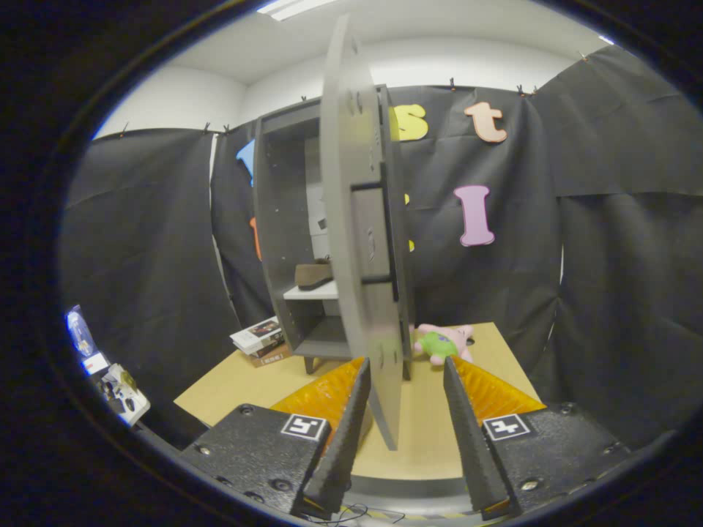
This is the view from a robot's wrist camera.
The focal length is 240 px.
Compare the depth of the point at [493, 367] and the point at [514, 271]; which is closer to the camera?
The point at [493, 367].
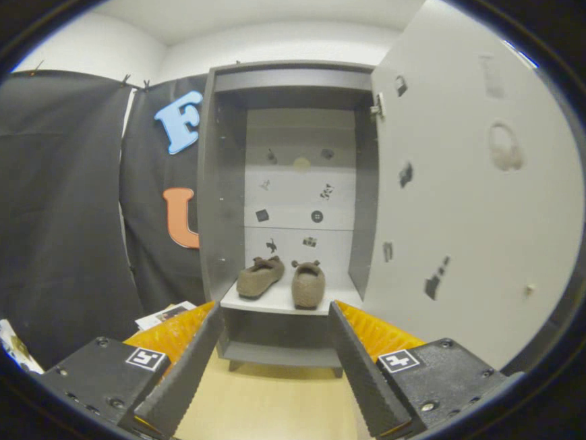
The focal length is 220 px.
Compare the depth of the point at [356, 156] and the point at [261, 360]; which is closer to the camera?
The point at [261, 360].
